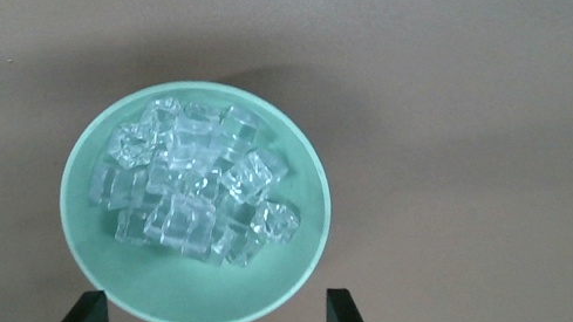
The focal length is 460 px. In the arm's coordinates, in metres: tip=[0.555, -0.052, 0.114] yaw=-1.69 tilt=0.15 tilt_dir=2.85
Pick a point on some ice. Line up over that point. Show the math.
Ice: at (275, 223)
Going straight down, the gripper lands at: (229, 205)
Gap right in the image: about 0.027 m
Gap up in the image: about -0.012 m
Image right, in the arm's axes = (cos(yaw), sin(yaw)) = (cos(-1.69), sin(-1.69)) = (-0.119, -0.993)
Image up, in the arm's axes = (-sin(yaw), cos(yaw)) = (0.993, -0.119)
Move = gap right * image right + gap up * image up = 0.027 * (-0.119, -0.993) + (-0.012) * (0.993, -0.119) = (-0.015, -0.025) m
Target = tip + move = (0.555, -0.052) + (-0.015, -0.025) = (0.540, -0.077) m
Length of the move = sqrt((-0.015)^2 + (-0.025)^2) = 0.029 m
Lined up before moving (within 0.02 m)? 0.029 >= 0.02, so no
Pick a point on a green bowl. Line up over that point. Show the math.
Green bowl: at (169, 289)
Going straight down, the gripper lands at: (229, 205)
Gap right in the image: about -0.035 m
Gap up in the image: about -0.050 m
Image right, in the arm's axes = (cos(yaw), sin(yaw)) = (cos(-1.69), sin(-1.69)) = (-0.119, -0.993)
Image up, in the arm's axes = (-sin(yaw), cos(yaw)) = (0.993, -0.119)
Move = gap right * image right + gap up * image up = -0.035 * (-0.119, -0.993) + (-0.050) * (0.993, -0.119) = (-0.045, 0.041) m
Target = tip + move = (0.555, -0.052) + (-0.045, 0.041) = (0.510, -0.011) m
Length of the move = sqrt((-0.045)^2 + 0.041^2) = 0.061 m
Lined up before moving (within 0.02 m)? 0.061 >= 0.02, so no
